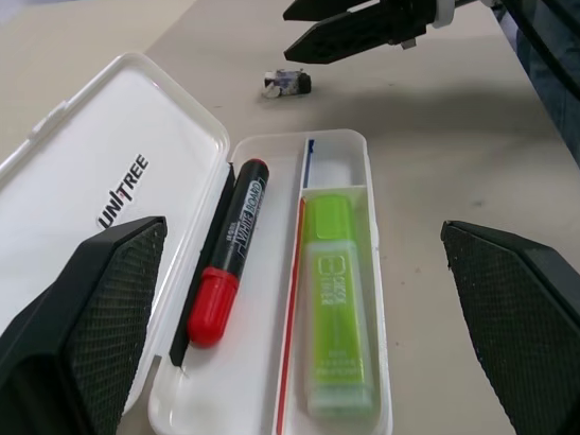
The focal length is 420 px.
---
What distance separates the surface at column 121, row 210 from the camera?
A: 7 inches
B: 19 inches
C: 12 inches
A
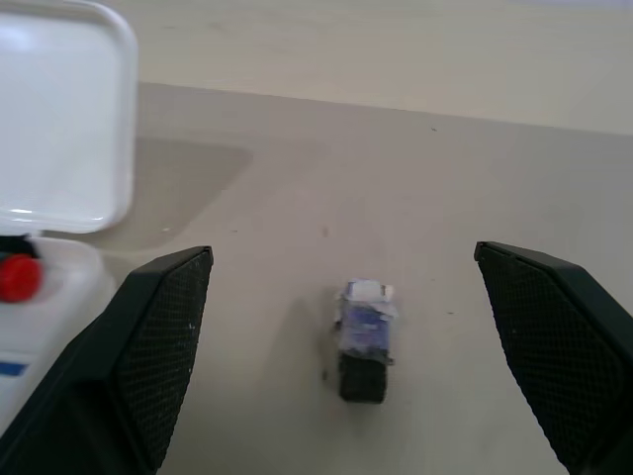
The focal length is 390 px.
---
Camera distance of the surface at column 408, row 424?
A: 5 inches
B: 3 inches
A
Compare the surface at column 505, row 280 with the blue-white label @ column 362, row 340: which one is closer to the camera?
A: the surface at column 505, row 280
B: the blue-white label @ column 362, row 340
A
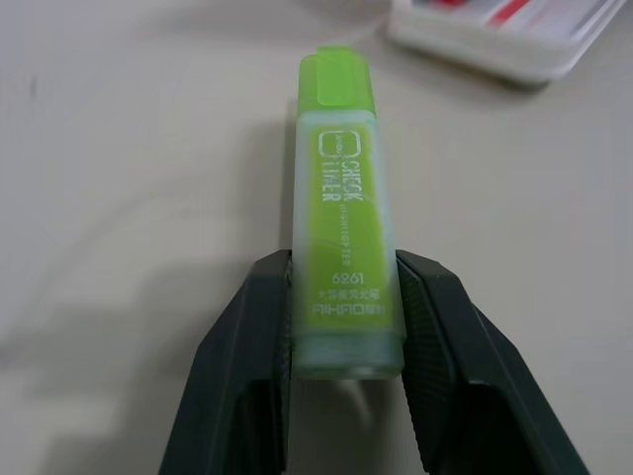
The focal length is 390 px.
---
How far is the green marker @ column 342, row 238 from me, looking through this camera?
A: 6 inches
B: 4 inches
B
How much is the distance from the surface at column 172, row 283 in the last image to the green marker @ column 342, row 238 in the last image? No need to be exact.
2 inches.
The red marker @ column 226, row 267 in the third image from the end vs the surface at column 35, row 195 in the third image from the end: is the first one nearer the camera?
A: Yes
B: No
B
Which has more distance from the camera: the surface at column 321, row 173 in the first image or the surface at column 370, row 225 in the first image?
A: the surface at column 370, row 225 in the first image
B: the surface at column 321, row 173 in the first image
B
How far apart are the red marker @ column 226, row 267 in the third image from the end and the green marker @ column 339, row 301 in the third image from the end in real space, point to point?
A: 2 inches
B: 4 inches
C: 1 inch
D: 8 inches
A
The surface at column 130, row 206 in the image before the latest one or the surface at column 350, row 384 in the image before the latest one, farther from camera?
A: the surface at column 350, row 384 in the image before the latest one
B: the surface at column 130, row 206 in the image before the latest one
B
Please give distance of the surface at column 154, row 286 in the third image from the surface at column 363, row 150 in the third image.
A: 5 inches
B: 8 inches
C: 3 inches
C
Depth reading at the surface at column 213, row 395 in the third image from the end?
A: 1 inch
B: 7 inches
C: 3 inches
B
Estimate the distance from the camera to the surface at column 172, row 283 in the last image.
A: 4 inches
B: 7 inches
A
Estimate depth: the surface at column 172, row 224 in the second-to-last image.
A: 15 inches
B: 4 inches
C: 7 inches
C
